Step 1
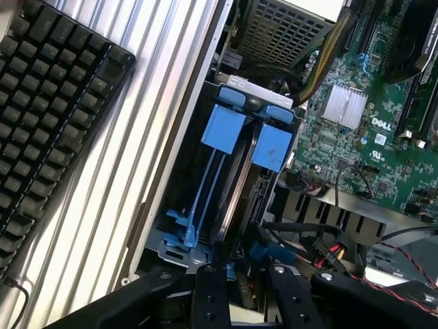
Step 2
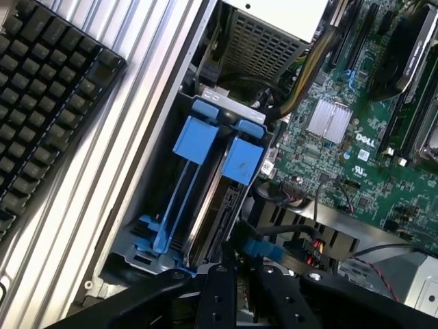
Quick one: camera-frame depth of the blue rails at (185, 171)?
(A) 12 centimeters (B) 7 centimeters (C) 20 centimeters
C
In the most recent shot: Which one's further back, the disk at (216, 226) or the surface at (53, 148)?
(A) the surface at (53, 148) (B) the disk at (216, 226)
A
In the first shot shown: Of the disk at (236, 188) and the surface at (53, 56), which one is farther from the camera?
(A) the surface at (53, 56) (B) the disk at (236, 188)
A
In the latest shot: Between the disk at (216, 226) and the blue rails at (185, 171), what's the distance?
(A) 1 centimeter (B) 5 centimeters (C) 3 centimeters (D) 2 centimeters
B
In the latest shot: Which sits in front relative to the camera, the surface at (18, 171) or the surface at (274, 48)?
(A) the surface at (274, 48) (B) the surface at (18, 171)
A
